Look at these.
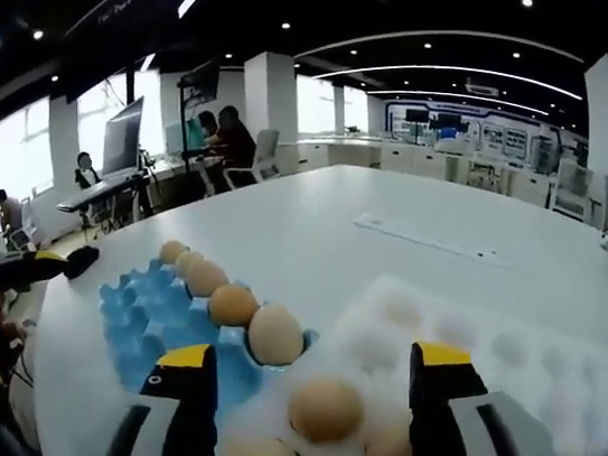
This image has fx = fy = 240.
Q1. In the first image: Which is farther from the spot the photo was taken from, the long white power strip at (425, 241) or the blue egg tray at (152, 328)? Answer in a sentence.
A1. Seen from the camera, of the long white power strip at (425, 241) and the blue egg tray at (152, 328) the further one is the long white power strip.

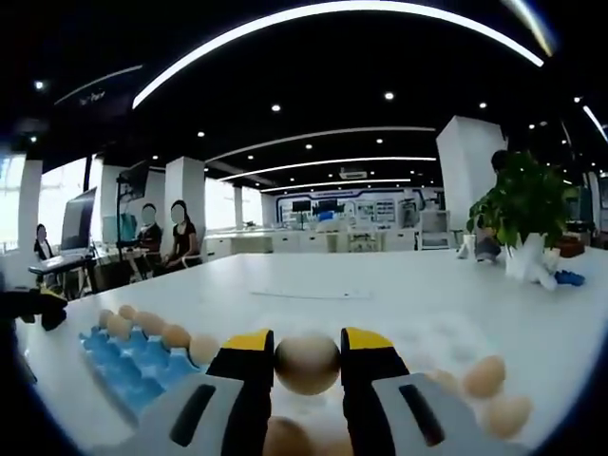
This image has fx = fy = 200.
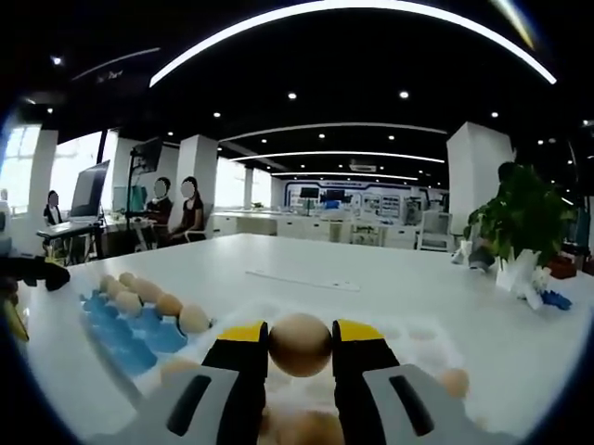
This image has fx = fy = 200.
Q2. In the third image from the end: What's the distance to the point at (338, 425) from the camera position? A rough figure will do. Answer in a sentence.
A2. The point at (338, 425) appears at a camera distance of 0.09 meters.

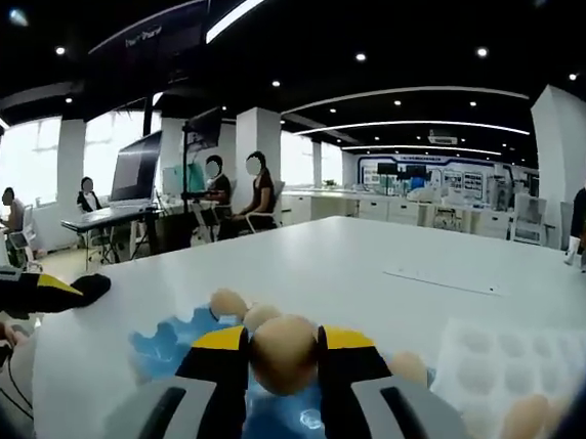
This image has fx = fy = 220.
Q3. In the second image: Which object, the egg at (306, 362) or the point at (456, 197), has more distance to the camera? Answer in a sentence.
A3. Of the egg at (306, 362) and the point at (456, 197), the one farther from the camera is the point at (456, 197).

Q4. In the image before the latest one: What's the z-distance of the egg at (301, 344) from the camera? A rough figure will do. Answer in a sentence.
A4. The camera is separated from the egg at (301, 344) by 0.09 meters.

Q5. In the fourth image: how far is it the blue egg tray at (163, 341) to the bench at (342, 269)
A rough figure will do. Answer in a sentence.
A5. Going straight from the blue egg tray at (163, 341) to the bench at (342, 269) covers 0.36 meters.

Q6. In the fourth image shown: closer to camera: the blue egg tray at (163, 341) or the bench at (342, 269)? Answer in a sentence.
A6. From the camera's viewpoint, the closer of the blue egg tray at (163, 341) and the bench at (342, 269) is the blue egg tray.

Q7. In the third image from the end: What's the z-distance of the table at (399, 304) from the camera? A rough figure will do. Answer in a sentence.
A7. The distance between the lens and the table at (399, 304) is 0.36 meters.

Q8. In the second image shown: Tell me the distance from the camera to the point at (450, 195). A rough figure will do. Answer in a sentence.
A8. The range from the camera to the point at (450, 195) is 3.04 meters.

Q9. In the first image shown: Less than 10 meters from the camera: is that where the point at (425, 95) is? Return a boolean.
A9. True

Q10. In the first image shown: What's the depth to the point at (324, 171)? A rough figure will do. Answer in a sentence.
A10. The depth of the point at (324, 171) is 0.94 meters.

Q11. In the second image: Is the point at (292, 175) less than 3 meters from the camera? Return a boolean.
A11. False

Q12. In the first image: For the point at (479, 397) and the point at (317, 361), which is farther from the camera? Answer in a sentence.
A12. Seen from the camera, of the point at (479, 397) and the point at (317, 361) the further one is the point at (317, 361).

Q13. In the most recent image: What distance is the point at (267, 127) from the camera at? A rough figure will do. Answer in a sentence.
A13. The camera sees the point at (267, 127) at a depth of 4.62 meters.

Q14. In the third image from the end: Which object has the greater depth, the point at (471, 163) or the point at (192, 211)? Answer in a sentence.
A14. Of the point at (471, 163) and the point at (192, 211), the more distant from the viewpoint is the point at (192, 211).

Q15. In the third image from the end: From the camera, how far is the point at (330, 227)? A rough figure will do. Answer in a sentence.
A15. From the lens, the point at (330, 227) is about 3.06 meters away.

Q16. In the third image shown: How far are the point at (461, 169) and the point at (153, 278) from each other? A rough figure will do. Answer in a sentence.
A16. The straight-line distance between the point at (461, 169) and the point at (153, 278) is 4.07 meters.

